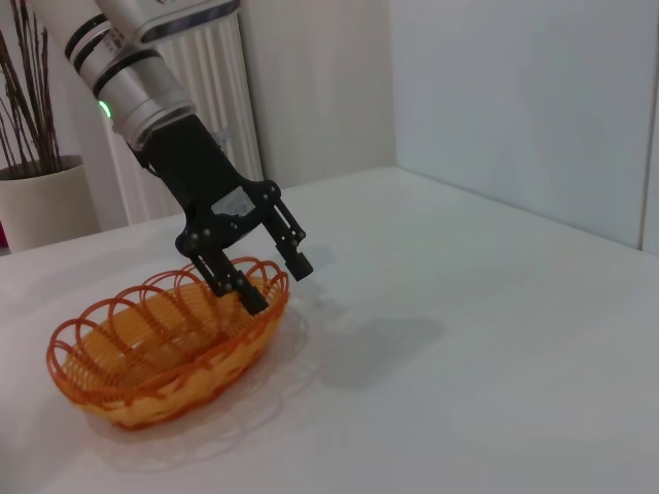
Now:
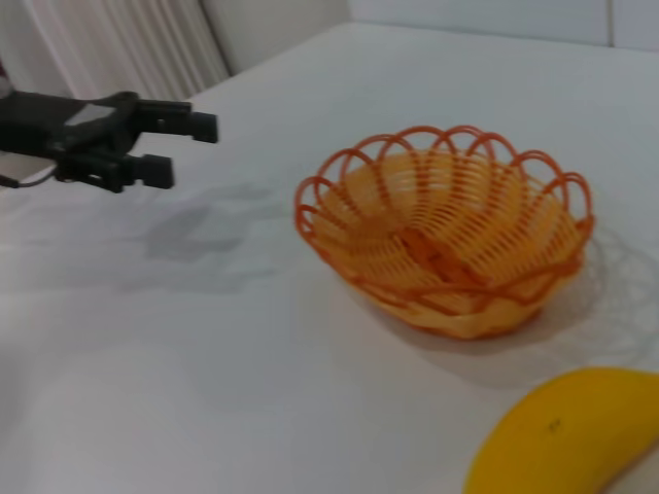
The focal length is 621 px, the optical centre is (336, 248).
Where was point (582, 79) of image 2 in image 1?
[608, 268]
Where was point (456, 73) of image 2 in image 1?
[489, 233]
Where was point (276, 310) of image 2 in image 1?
[281, 429]
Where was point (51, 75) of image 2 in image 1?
[101, 142]
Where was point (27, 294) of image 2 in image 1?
[37, 355]
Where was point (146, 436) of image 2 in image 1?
out of view
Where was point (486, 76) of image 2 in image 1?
[517, 243]
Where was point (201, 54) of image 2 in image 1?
[244, 153]
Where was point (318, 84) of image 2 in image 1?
[357, 213]
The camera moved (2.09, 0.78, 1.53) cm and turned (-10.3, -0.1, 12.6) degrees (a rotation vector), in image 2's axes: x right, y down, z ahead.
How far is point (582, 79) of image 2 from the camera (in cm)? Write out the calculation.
In image 1: (608, 268)
Lens distortion: small
With the camera's turn undone = (608, 268) rotated by (10.3, 0.1, -12.6) degrees = (600, 95)
Shift in x = 600 - 582 = 18 px
Pixels from centre = 600 - 336 = 264 px
Depth = (focal length * move right - pixels from centre * move ahead) / shift = (621 * 2.09 - 264 * 1.53) / 18 = (1297.89 - 403.92) / 18 = 893.97 / 18 = 49.7 cm
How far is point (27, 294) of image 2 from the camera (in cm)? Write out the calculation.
In image 1: (37, 355)
Lens distortion: small
With the camera's turn undone = (37, 355) rotated by (10.3, 0.1, -12.6) degrees = (63, 304)
Shift in x = 63 - 27 = 36 px
Pixels from centre = 63 - 336 = -273 px
Depth = (focal length * move right - pixels from centre * move ahead) / shift = (621 * 2.09 - (-273) * 1.53) / 36 = (1297.89 - (-417.69)) / 36 = 1715.58 / 36 = 47.7 cm
